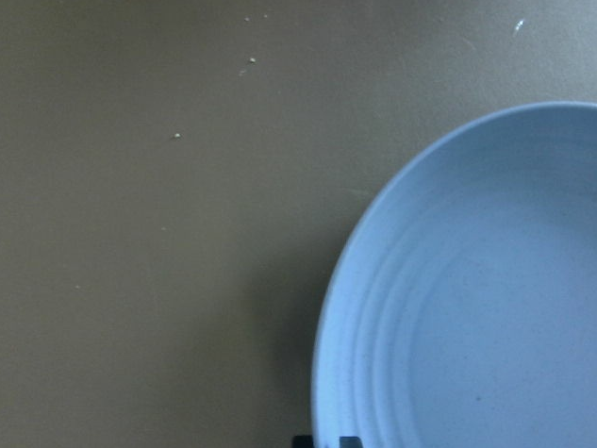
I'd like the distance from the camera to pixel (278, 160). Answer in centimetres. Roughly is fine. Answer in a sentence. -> Relative to the camera, pixel (278, 160) sits at a depth of 19 centimetres.
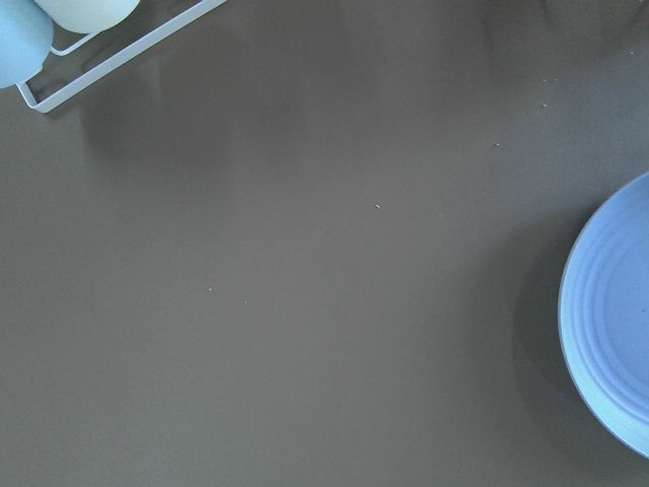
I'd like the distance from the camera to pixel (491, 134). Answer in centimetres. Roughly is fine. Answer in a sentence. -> Relative to the camera, pixel (491, 134) sits at a depth of 36 centimetres.
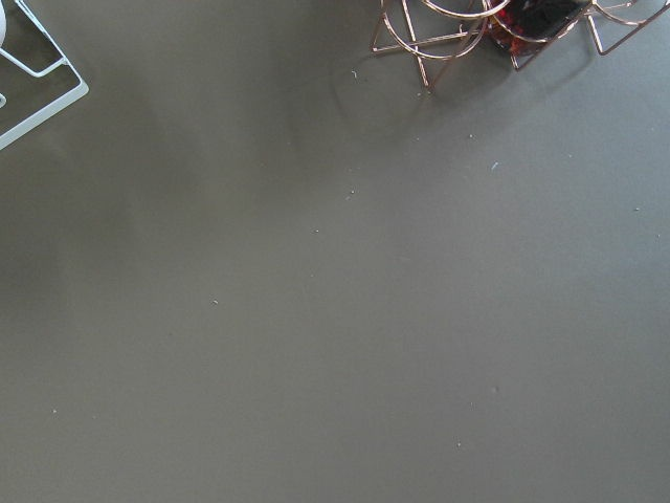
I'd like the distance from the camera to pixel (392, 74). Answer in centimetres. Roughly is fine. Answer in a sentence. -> Relative to the camera, pixel (392, 74) sits at a depth of 44 centimetres.
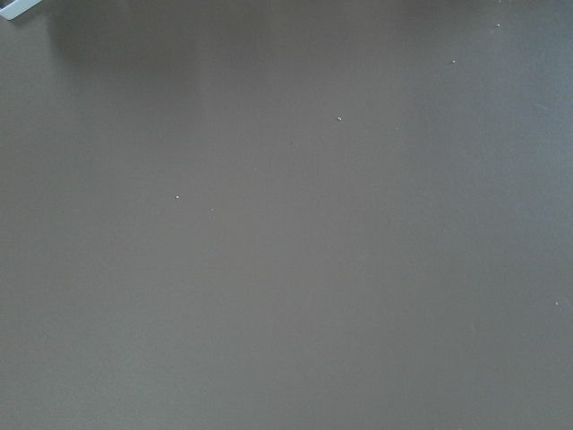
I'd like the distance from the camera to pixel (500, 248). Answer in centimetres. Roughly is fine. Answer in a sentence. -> Relative to the camera, pixel (500, 248) sits at a depth of 35 centimetres.
